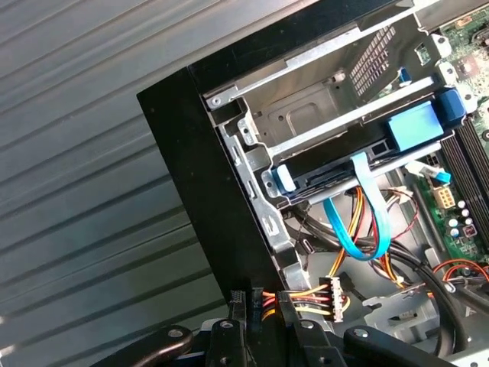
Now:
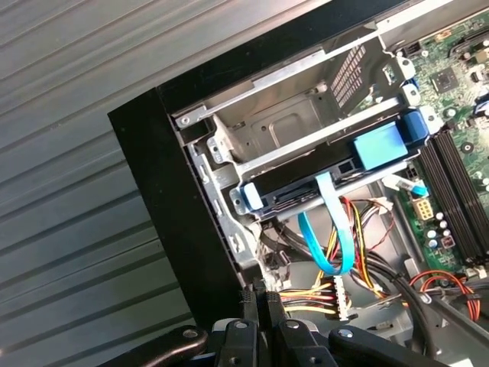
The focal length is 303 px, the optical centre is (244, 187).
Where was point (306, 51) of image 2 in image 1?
[341, 29]
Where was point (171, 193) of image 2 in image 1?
[203, 175]
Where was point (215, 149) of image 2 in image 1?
[246, 131]
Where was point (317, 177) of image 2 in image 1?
[353, 158]
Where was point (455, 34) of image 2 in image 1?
[476, 20]
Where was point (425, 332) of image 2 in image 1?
[454, 319]
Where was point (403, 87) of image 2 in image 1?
[439, 65]
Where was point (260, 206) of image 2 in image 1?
[293, 188]
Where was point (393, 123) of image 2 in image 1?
[429, 102]
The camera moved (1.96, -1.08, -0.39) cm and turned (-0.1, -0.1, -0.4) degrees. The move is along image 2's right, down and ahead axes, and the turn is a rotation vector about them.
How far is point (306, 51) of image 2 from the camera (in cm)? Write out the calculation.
In image 1: (341, 29)
Lens distortion: small
Without the rotation = (341, 29) rotated by (0.1, 0.1, 0.4) degrees = (343, 29)
Disparity in x = 343 - 306 = 37 px
Pixels from centre = 343 - 244 = 99 px
Depth = (focal length * move right - pixels from centre * move ahead) / disparity = (303 * 1.96 - 99 * (-0.39)) / 37 = (593.88 - (-38.61)) / 37 = 632.49 / 37 = 17.1 cm
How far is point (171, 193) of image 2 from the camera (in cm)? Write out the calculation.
In image 1: (203, 175)
Lens distortion: small
Without the rotation = (203, 175) rotated by (0.1, 0.1, 0.4) degrees = (204, 174)
Disparity in x = 204 - 171 = 33 px
Pixels from centre = 204 - 244 = -40 px
Depth = (focal length * move right - pixels from centre * move ahead) / disparity = (303 * 1.96 - (-40) * (-0.39)) / 33 = (593.88 - 15.6) / 33 = 578.28 / 33 = 17.5 cm
